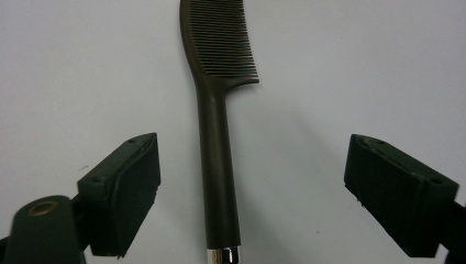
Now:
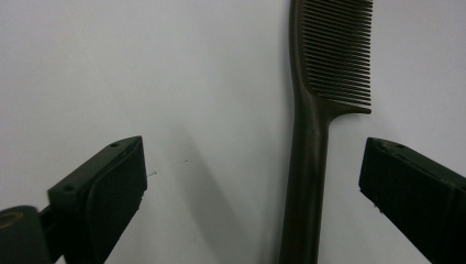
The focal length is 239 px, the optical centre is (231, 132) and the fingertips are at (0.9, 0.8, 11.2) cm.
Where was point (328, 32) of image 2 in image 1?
[210, 27]
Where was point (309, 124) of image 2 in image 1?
[208, 99]
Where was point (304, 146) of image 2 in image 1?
[208, 119]
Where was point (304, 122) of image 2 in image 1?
[204, 99]
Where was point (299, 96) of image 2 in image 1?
[196, 78]
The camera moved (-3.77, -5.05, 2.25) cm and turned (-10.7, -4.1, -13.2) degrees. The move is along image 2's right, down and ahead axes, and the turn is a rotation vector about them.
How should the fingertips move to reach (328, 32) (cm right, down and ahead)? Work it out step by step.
In image 1: (210, 27)
Lens distortion: small
Without the rotation = (210, 27) rotated by (10.7, 4.1, 13.2) degrees = (258, -32)
Shift in x = 258 - 328 = -70 px
Pixels from centre = 258 - 231 = 27 px
Depth = (focal length · move right - pixels from centre · move ahead) / shift = (239 · (-3.77) - 27 · 2.25) / (-70) = (-901.03 - 60.75) / (-70) = -961.78 / (-70) = 13.7 cm
Right of the camera = (x - centre x) · depth / focal length = (328 - 231) · 13.7 / 239 = 5.6 cm
Down from the camera = (y - centre y) · depth / focal length = (32 - 132) · 13.7 / 239 = -5.7 cm
Offset = (right, down, depth) - fingertips = (5.6, -5.7, 13.7) - (0.9, 0.8, 11.2) = (4.7, -6.5, 2.5) cm
If I closed now, would that point be between the fingertips? no
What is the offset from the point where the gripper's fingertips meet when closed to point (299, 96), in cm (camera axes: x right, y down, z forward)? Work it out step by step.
In image 1: (196, 78)
Lens distortion: small
Without the rotation = (196, 78) rotated by (10.7, 4.1, 13.2) degrees = (231, 24)
Shift in y = 24 - 96 = -72 px
Pixels from centre = 24 - 132 = -108 px
Depth = (focal length · move down - pixels from centre · move ahead) / shift = (239 · (-5.05) - (-108) · 2.25) / (-72) = (-1206.95 - (-243)) / (-72) = -963.95 / (-72) = 13.4 cm
Right of the camera = (x - centre x) · depth / focal length = (299 - 231) · 13.4 / 239 = 3.8 cm
Down from the camera = (y - centre y) · depth / focal length = (96 - 132) · 13.4 / 239 = -2.0 cm
Offset = (right, down, depth) - fingertips = (3.8, -2.0, 13.4) - (0.9, 0.8, 11.2) = (2.9, -2.8, 2.2) cm
If I closed now, would that point be between the fingertips? no
